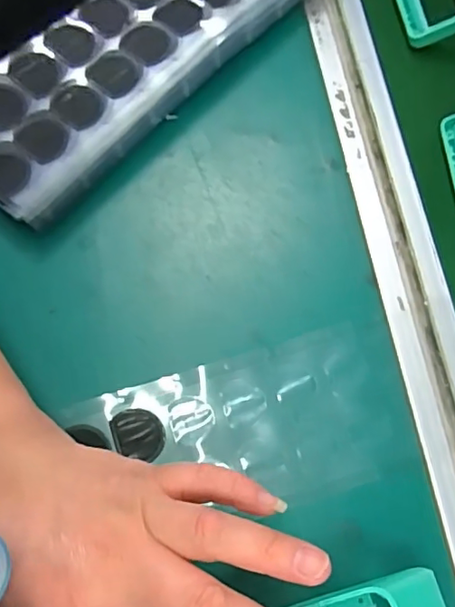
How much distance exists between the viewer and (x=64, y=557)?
0.195 m

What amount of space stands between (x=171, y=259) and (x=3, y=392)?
122mm

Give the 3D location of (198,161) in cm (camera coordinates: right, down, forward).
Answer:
(-1.6, -8.2, 37.2)

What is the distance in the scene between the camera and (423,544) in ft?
0.814

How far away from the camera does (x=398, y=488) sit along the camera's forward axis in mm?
261

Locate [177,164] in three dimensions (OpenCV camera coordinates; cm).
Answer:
(-2.9, -8.0, 37.1)

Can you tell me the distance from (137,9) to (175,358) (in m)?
0.217

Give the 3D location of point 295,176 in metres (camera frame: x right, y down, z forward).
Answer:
(0.042, -0.072, 0.358)

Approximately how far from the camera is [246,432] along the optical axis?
282mm

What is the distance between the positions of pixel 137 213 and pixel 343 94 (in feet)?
0.492

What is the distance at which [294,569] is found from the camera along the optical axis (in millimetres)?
179

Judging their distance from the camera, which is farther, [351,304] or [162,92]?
[162,92]

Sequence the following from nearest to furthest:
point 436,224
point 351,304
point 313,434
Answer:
point 313,434 < point 351,304 < point 436,224

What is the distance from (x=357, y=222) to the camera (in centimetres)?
33.6

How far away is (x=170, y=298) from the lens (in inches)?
12.66

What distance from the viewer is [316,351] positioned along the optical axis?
30.1 centimetres

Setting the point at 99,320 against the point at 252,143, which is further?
the point at 252,143

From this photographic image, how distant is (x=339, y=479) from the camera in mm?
266

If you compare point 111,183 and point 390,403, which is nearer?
point 390,403

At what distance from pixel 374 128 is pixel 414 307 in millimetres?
126

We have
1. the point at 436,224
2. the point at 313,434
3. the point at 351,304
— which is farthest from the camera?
the point at 436,224

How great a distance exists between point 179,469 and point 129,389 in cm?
8.4

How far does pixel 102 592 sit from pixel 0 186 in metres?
0.235
